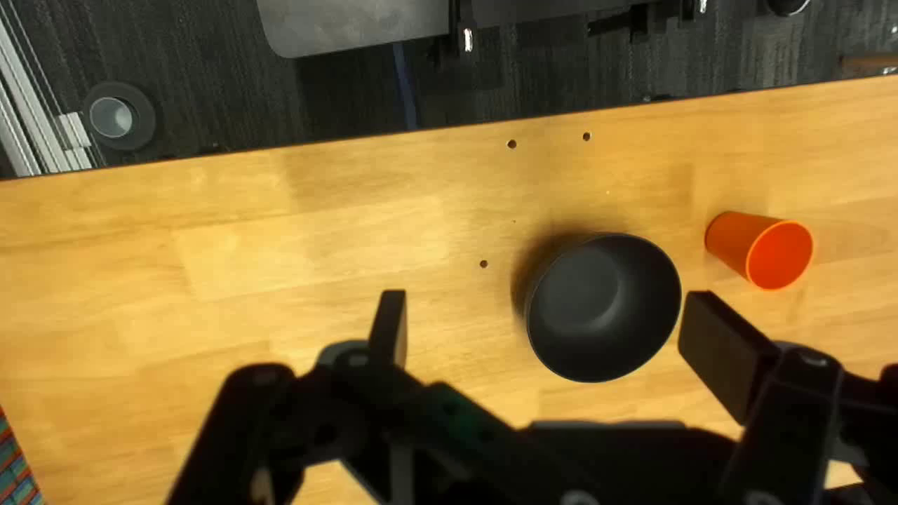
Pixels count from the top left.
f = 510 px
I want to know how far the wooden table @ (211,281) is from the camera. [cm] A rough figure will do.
53 cm, roughly.

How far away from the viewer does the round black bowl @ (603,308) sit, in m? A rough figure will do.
It's about 0.60 m away.

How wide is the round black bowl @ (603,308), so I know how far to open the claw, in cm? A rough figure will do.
Best guess: 17 cm.

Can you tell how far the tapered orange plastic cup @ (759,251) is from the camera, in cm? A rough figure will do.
About 60 cm from the camera.

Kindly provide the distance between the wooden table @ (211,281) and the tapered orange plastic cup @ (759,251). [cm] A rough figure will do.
It's about 61 cm.

